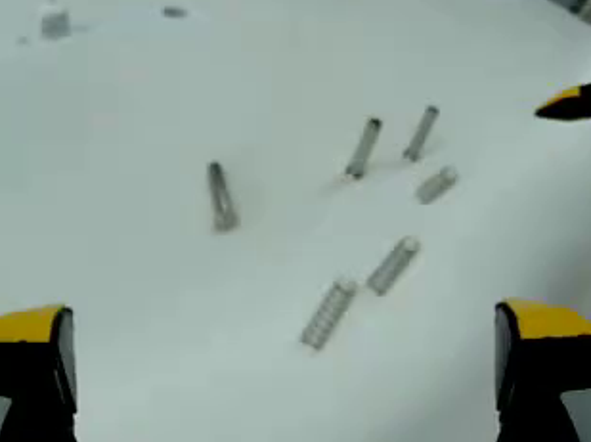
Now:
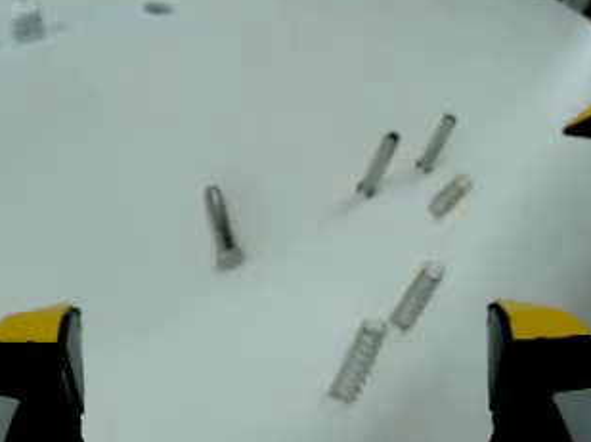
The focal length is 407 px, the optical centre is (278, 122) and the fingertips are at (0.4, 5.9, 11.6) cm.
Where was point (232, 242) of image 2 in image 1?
[229, 210]
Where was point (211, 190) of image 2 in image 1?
[212, 166]
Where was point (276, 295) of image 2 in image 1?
[263, 256]
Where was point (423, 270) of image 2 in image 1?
[400, 243]
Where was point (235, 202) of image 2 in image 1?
[234, 177]
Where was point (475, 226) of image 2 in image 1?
[457, 210]
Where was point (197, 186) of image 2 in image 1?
[200, 163]
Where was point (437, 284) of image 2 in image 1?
[412, 255]
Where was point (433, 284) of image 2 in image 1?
[409, 255]
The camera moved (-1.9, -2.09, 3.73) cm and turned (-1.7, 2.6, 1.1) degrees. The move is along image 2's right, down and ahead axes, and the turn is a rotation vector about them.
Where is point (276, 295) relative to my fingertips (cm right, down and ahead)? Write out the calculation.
In image 1: (263, 256)
Lens distortion: too large to triangulate
Depth by eye ≈ 22.8 cm
Right of the camera ≈ -0.1 cm
Down from the camera ≈ 10.4 cm
From the fingertips = (right, down, depth) − fingertips = (-0.1, 10.4, 22.8) − (0.4, 5.9, 11.6) = (-0.5, 4.5, 11.2) cm
Would closing now pinch that exact spot? no
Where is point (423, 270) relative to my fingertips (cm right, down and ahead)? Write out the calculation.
In image 1: (400, 243)
Lens distortion: too large to triangulate
Depth by eye ≈ 24.9 cm
Right of the camera ≈ 9.8 cm
Down from the camera ≈ 10.0 cm
From the fingertips = (right, down, depth) − fingertips = (9.8, 10.0, 24.9) − (0.4, 5.9, 11.6) = (9.4, 4.1, 13.3) cm
Would closing now pinch that exact spot? no
